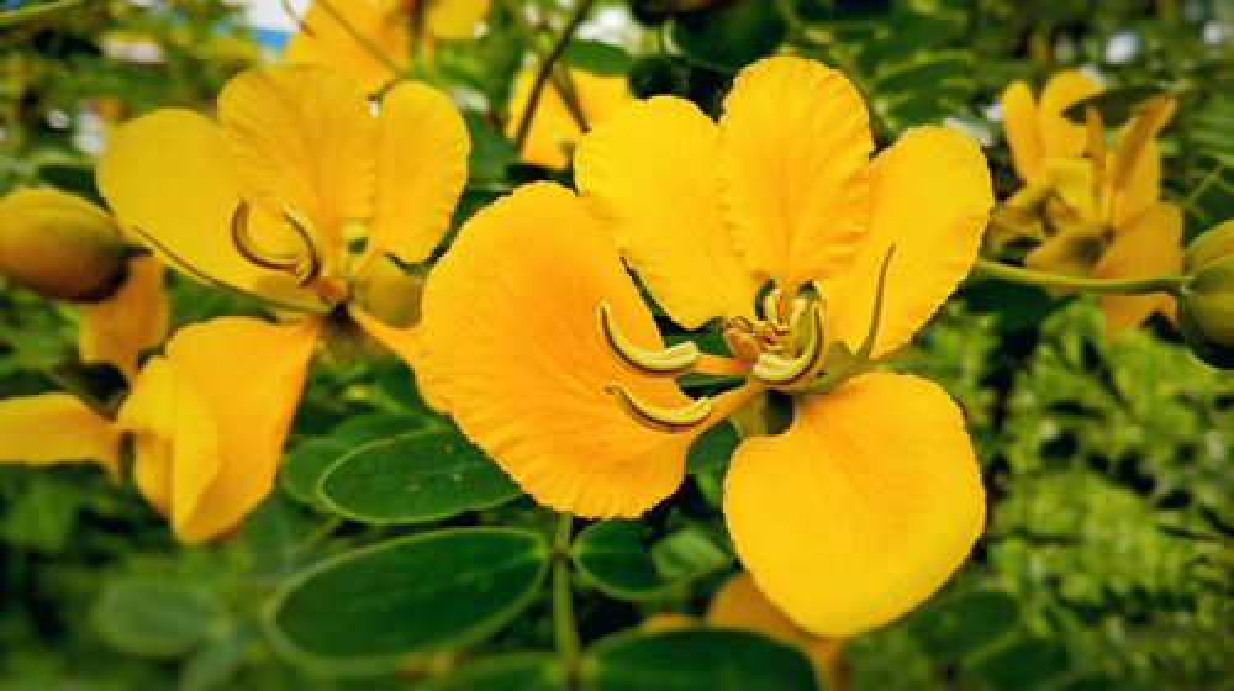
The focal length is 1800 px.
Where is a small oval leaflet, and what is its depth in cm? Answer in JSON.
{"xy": [405, 598], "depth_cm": 15.2}
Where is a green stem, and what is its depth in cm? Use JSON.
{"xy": [1079, 280], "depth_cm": 17.0}
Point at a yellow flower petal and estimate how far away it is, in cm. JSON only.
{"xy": [546, 356], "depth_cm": 15.6}
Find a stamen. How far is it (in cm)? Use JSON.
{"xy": [662, 413], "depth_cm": 15.2}
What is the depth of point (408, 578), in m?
0.154
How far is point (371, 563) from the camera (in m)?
0.154
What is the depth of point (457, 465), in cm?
17.6
